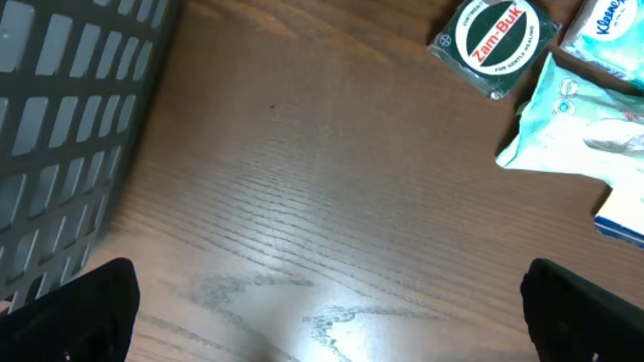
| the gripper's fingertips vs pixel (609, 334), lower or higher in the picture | higher |
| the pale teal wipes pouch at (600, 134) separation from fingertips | 24.7 centimetres |
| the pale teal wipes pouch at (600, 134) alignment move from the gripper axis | 18.1 centimetres to the right, then 3.7 centimetres down |
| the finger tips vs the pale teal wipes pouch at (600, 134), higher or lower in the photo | lower |
